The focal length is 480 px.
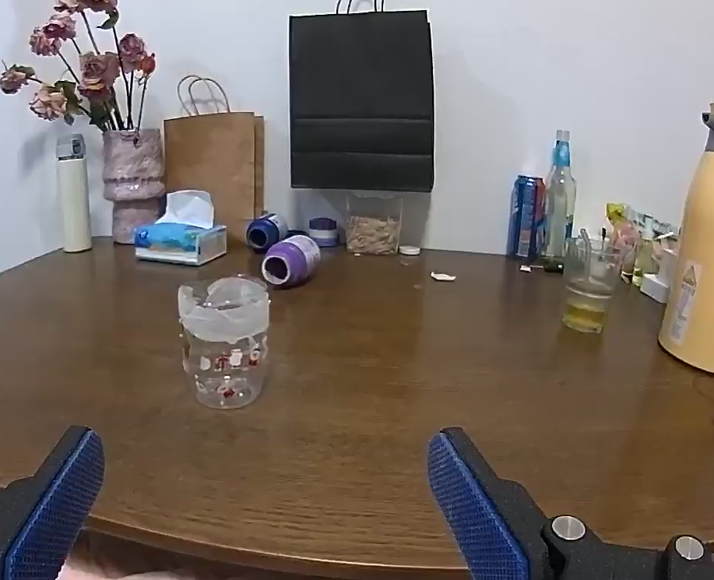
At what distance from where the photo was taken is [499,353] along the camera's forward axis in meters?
0.499

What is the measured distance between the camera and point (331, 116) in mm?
796

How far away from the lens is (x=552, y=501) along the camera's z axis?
276mm

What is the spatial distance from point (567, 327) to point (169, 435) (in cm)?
49.6

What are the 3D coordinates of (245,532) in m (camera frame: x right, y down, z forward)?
(-0.057, 0.135, 0.236)

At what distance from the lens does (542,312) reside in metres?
0.638

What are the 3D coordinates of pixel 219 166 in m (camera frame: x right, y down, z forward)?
(-0.262, -0.243, 0.887)

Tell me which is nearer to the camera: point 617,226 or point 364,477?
point 364,477

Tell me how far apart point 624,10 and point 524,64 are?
298mm

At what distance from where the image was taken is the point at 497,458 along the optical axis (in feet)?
1.054

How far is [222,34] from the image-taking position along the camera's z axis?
2.821 ft

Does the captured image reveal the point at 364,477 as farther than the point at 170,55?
No

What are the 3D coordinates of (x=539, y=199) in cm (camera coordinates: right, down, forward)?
(36.6, -17.6, 89.2)

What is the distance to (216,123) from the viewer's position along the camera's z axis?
87.1 cm

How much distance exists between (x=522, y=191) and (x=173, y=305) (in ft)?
2.237

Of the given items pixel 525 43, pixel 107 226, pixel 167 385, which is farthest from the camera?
pixel 107 226

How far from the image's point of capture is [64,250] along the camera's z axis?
0.817 meters

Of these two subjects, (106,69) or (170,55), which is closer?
(106,69)

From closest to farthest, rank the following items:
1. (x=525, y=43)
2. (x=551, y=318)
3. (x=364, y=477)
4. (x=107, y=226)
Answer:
(x=364, y=477) < (x=551, y=318) < (x=525, y=43) < (x=107, y=226)

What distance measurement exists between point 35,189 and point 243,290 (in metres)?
0.966

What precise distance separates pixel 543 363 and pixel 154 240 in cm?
62.2

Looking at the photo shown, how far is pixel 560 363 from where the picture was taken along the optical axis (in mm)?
479

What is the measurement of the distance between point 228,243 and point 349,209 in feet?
0.808
